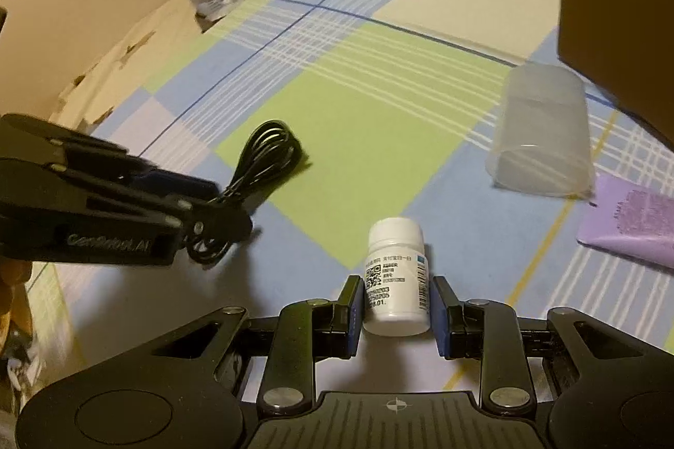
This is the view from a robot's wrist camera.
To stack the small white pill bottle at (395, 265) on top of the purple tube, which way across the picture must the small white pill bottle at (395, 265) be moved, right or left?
Right.
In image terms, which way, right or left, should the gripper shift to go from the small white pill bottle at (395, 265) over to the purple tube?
Right.
